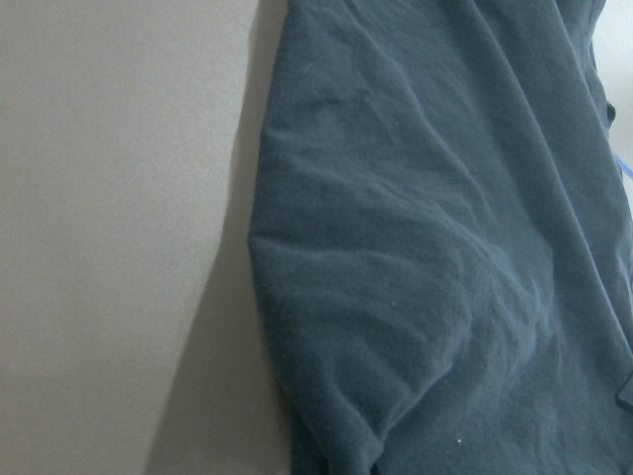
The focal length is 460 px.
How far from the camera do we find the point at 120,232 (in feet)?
0.503

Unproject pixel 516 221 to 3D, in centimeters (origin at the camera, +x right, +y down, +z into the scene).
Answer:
(12.1, -1.1, 27.8)

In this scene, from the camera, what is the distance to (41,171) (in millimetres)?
143

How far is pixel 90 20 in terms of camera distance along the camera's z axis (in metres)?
0.161

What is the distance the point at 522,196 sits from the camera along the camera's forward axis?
0.939ft

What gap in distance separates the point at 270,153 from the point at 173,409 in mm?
103

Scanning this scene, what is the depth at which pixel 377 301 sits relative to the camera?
0.181 metres

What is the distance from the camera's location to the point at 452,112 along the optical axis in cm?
26.2

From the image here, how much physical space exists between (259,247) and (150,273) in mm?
41

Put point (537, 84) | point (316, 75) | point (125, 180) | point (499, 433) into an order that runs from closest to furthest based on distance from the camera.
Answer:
point (125, 180) → point (316, 75) → point (499, 433) → point (537, 84)

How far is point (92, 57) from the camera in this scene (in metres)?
0.159

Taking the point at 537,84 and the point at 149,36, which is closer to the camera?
the point at 149,36

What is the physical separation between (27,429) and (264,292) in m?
0.083

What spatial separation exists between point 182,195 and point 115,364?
62mm

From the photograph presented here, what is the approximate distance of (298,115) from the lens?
0.199 metres

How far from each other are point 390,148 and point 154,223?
0.116 meters

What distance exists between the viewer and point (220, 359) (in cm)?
16.6

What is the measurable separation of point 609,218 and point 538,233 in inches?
3.47

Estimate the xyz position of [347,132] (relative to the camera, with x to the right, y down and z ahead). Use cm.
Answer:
(1.4, -4.9, 21.0)

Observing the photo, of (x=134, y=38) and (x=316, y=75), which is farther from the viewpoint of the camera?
(x=316, y=75)

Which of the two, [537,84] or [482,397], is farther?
[537,84]

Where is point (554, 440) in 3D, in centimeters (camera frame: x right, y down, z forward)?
(13.5, 11.4, 26.0)

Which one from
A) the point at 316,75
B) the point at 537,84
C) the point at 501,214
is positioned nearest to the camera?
the point at 316,75
